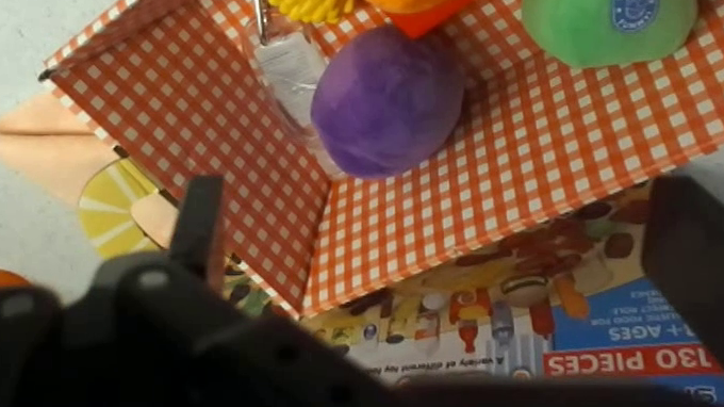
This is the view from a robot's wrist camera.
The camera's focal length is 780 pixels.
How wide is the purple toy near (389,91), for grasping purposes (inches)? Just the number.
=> 2.9
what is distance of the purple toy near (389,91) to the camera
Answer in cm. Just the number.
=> 34.4
